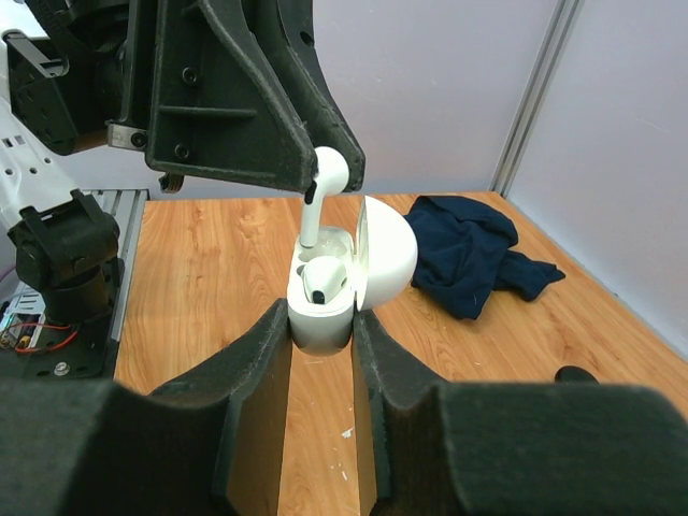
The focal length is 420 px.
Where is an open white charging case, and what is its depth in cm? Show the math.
Location: (323, 317)
Edges: (290, 323), (400, 214)
Size in the image = √((400 - 290)² + (323 - 214)²) = 155 px
Physical size ≈ 4.7 cm
Depth = focal length × physical size / size in the image = 420 × 4.7 / 155 = 12.7 cm
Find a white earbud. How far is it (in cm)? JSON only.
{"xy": [320, 191], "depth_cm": 13.0}
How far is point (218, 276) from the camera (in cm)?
58.0
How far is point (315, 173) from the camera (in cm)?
12.8
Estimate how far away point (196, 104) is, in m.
0.166
